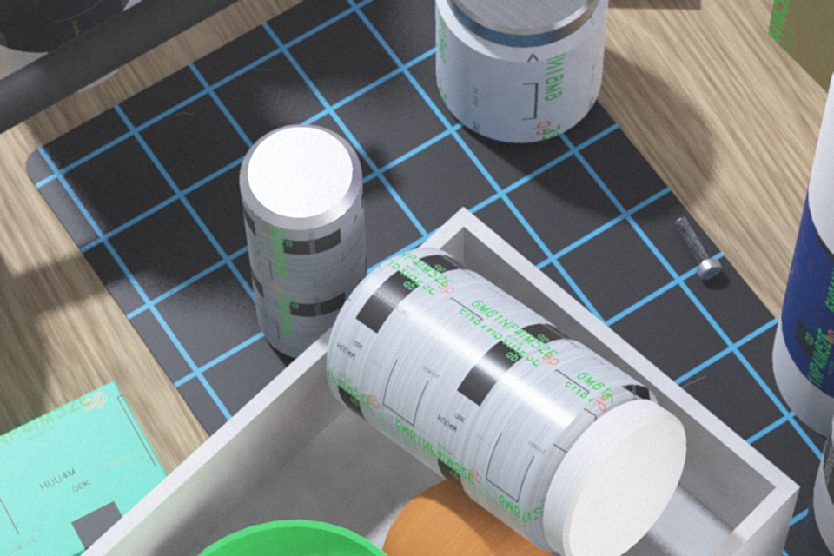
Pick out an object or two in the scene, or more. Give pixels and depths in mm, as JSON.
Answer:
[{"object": "bolt", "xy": [698, 251], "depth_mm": 1370}, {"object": "can", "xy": [302, 231], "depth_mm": 1240}]

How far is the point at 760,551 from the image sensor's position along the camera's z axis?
1264mm

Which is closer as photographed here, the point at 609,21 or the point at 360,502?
the point at 360,502

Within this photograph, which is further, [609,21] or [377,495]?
[609,21]

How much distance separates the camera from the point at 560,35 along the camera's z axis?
1331 millimetres

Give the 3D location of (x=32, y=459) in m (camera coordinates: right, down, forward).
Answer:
(-0.174, 0.082, 1.303)

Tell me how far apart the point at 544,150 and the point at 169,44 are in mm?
197

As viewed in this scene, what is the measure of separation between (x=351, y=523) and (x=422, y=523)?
8.4cm

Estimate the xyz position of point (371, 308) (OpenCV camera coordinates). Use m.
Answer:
(-0.019, 0.013, 1.228)

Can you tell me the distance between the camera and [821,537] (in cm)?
126.7

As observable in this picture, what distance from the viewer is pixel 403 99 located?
4.663 feet

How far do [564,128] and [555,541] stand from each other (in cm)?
28.7

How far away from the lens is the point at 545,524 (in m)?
1.178

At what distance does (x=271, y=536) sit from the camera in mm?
1257

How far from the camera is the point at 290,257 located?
126.1 cm

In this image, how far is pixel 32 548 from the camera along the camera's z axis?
128.3 cm

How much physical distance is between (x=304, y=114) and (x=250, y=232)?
0.163 m

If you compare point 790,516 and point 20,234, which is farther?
point 20,234
